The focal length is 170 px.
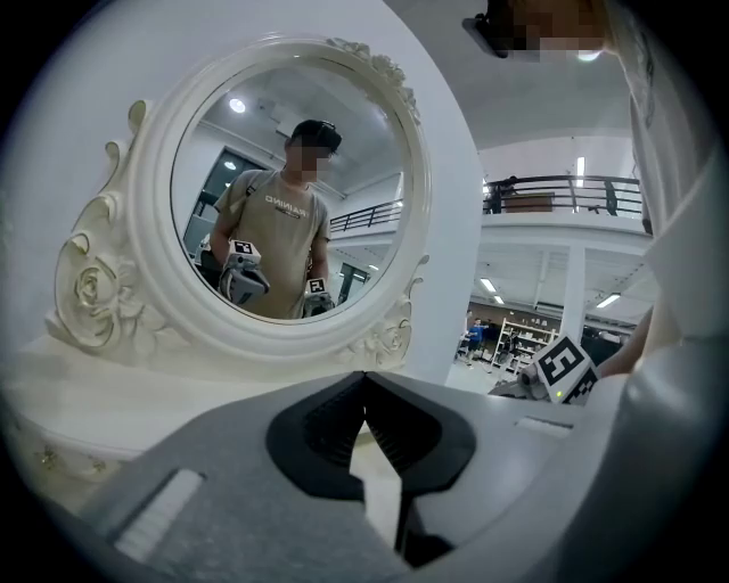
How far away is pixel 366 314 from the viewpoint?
0.322 m

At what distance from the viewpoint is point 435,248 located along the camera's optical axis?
495mm

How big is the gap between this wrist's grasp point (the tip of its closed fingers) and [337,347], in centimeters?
19.7

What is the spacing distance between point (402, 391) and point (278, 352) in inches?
8.36

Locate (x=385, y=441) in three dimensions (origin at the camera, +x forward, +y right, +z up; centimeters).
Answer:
(7.8, 1.2, -8.7)

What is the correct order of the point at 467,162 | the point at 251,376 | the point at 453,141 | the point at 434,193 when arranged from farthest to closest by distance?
the point at 467,162, the point at 453,141, the point at 434,193, the point at 251,376

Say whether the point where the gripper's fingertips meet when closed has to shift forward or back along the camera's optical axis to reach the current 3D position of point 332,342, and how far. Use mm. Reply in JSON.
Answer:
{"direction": "forward", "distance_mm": 171}

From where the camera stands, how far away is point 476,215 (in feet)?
2.633

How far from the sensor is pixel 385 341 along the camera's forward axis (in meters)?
0.372

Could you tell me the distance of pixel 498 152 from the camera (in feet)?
9.841

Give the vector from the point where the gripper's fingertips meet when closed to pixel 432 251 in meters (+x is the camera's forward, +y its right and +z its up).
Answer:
(0.369, 0.190, 0.165)

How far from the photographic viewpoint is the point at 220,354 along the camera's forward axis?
18.0 centimetres

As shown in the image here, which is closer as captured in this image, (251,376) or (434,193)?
(251,376)

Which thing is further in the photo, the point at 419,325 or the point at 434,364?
the point at 434,364

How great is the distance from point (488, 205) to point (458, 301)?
11.372 ft

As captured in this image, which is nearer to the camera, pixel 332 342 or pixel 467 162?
pixel 332 342

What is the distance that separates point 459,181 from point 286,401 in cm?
84.1

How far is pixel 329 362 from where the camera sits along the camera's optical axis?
30.1 cm

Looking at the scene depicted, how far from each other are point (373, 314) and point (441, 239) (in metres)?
0.361

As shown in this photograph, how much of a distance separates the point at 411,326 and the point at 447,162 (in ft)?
1.916

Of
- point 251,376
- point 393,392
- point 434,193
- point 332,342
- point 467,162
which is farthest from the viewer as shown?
point 467,162

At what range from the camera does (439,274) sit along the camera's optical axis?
21.11 inches

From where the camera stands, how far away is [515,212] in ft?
7.909

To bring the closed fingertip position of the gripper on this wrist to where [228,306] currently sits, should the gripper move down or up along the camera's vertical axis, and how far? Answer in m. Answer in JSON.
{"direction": "up", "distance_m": 0.029}

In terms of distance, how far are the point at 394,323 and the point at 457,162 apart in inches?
27.84

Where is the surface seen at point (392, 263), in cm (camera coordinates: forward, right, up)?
(39.1, 6.3, 5.9)

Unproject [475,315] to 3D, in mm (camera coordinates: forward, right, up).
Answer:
(5220, 3757, -922)
